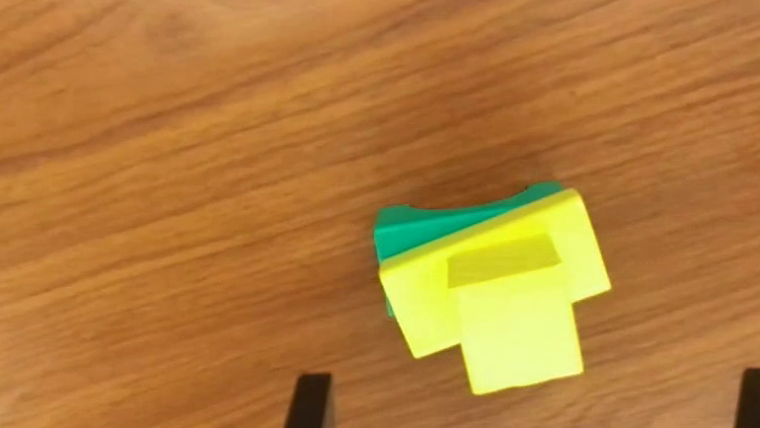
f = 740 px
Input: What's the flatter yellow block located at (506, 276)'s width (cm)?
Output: Somewhere near 2.7cm.
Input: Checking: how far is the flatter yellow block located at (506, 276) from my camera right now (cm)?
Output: Roughly 18.2cm.
